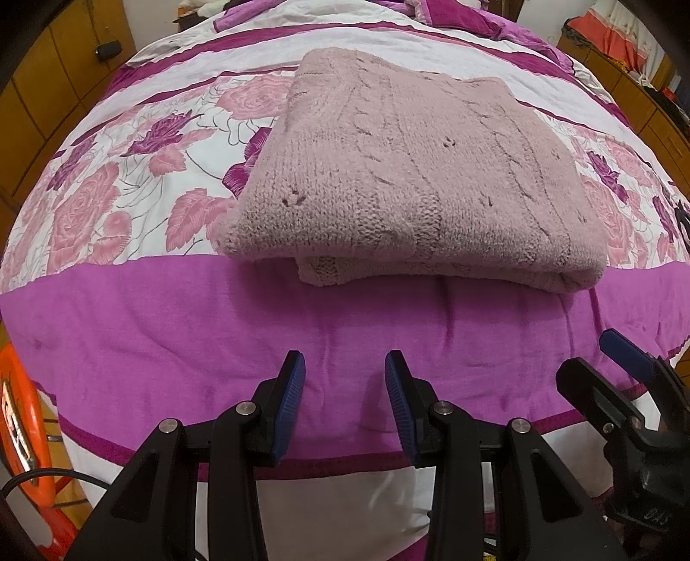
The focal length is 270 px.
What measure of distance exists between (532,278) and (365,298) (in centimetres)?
10.8

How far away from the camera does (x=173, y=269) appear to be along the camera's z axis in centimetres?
13.8

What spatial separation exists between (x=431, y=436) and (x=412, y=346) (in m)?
0.079

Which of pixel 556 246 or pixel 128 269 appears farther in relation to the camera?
pixel 128 269

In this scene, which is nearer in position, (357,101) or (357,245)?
(357,245)

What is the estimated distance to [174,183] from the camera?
15.0cm

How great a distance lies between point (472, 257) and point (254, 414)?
0.102m

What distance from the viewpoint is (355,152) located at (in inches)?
4.25

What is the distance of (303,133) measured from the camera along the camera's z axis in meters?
0.113

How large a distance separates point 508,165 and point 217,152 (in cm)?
19.5

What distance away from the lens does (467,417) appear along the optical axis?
0.233 ft

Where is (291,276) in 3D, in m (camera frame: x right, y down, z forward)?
(-0.030, -0.008, 0.148)

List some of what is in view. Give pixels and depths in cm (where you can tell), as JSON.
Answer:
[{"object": "pale pink knitted sweater", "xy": [410, 173], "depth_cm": 10.2}, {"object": "floral bedspread", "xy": [130, 194], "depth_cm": 15.4}, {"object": "plain magenta band", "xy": [216, 337]}]

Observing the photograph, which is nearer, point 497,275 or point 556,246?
point 556,246

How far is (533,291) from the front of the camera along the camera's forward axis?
0.504 ft

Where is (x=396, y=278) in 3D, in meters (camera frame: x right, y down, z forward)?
(0.030, -0.006, 0.150)

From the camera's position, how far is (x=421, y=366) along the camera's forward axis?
14.5cm

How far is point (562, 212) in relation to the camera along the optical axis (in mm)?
104
